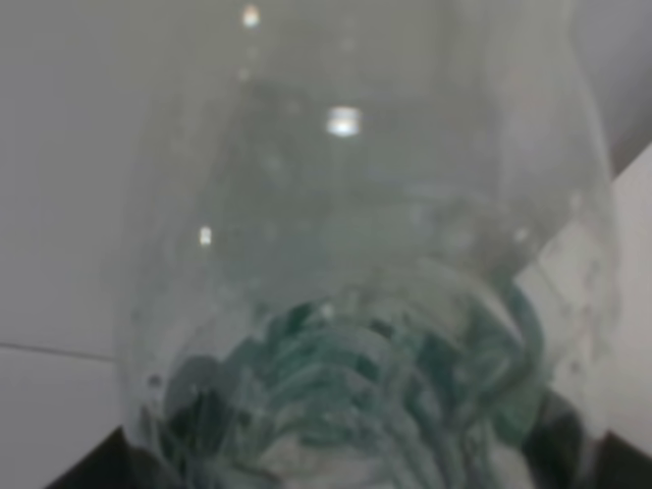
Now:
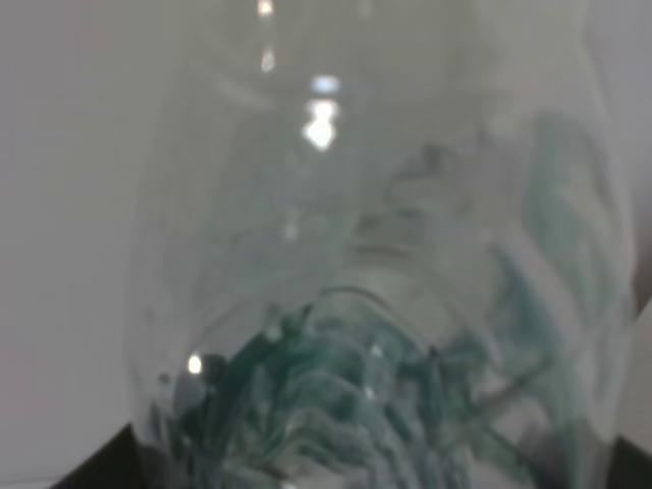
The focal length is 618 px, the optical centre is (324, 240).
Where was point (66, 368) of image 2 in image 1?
out of view
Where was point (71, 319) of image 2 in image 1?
out of view
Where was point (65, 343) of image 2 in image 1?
out of view
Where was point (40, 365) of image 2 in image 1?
out of view
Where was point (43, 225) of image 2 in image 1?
out of view
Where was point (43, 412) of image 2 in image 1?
out of view
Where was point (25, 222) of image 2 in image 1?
out of view
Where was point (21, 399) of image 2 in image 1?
out of view
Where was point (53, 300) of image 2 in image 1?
out of view
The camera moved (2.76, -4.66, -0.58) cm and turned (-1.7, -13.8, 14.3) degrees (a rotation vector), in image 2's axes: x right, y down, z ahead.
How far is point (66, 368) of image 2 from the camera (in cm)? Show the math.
Match in image 1: out of view, so can't triangulate
Depth ≈ 26.4 cm
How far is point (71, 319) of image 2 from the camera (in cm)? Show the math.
Match in image 1: out of view, so can't triangulate
Depth ≈ 25.1 cm
